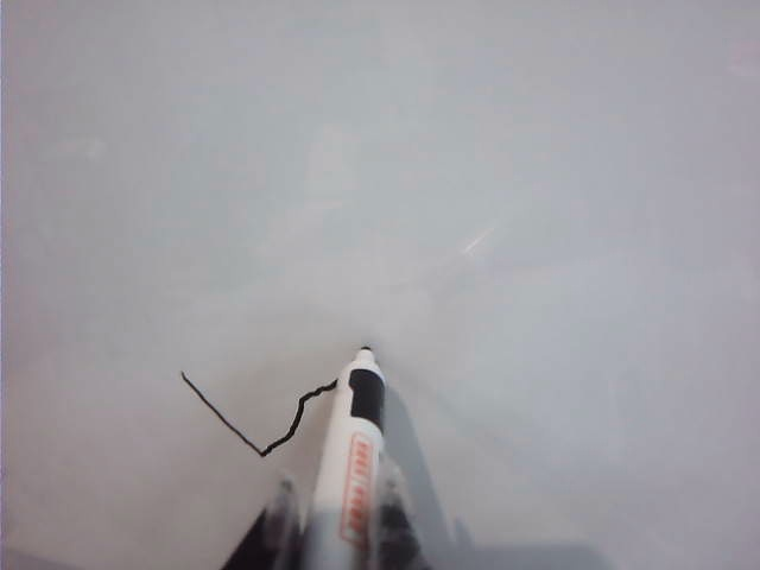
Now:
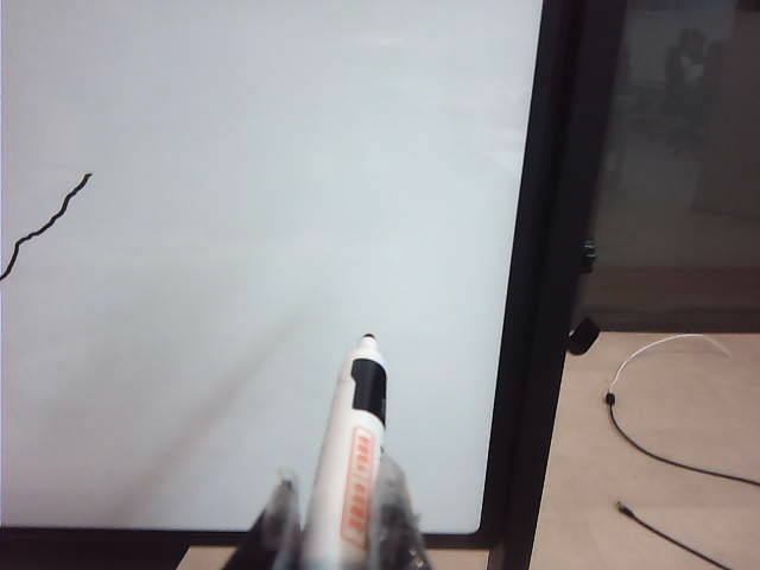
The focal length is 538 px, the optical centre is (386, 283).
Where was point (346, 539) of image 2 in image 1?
moved
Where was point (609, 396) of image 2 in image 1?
out of view
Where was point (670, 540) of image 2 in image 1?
out of view
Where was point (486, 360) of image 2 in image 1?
out of view
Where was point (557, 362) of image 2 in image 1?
out of view
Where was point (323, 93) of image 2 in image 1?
out of view
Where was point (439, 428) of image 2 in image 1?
out of view
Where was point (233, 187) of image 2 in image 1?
[665, 334]
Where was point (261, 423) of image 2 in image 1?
out of view
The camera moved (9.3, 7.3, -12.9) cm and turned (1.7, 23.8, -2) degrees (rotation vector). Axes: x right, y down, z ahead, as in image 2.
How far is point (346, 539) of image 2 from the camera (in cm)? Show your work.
In image 1: it moved, so can't triangulate
Estimated depth: about 8.8 cm
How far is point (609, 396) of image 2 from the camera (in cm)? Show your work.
In image 1: out of view, so can't triangulate
Estimated depth: about 168.5 cm
